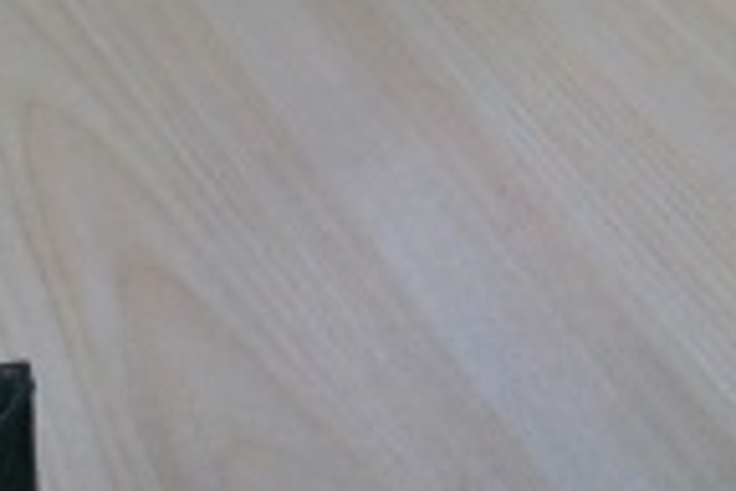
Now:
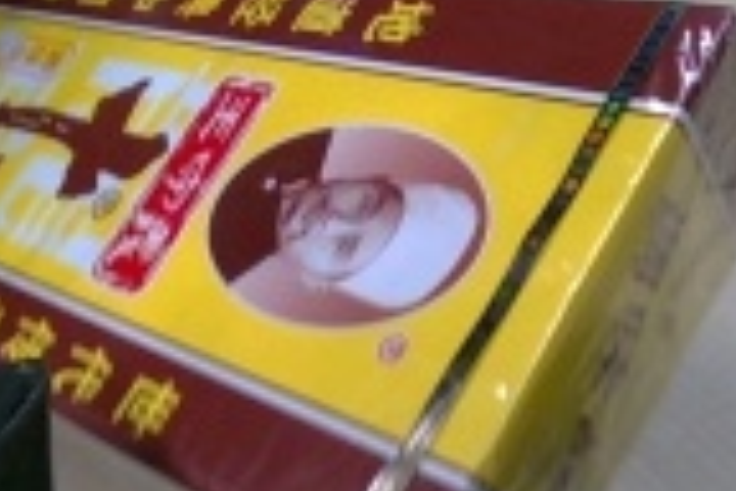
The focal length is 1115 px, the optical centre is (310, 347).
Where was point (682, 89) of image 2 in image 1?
moved
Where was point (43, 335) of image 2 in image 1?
out of view
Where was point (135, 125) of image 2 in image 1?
out of view
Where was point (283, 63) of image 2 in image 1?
out of view
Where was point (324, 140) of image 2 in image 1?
out of view
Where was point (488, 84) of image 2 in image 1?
out of view
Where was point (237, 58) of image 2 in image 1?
out of view
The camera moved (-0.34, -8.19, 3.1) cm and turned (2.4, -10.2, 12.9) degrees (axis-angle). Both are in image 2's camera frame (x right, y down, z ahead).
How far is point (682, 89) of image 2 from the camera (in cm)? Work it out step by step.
In image 1: it moved, so can't triangulate
Depth ≈ 9.4 cm
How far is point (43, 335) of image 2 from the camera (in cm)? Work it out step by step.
In image 1: out of view, so can't triangulate
Depth ≈ 12.0 cm
